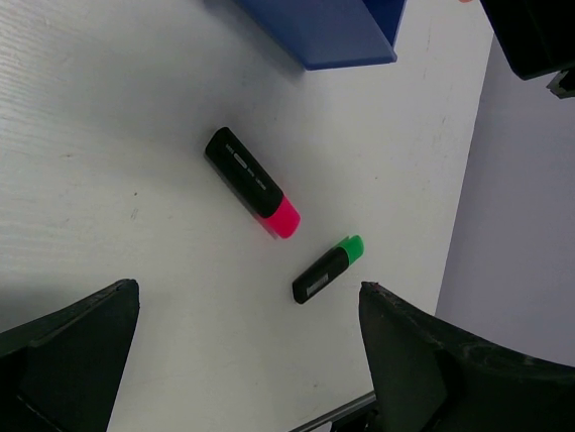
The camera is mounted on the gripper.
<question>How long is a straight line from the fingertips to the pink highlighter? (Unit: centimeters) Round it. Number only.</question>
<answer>14</answer>
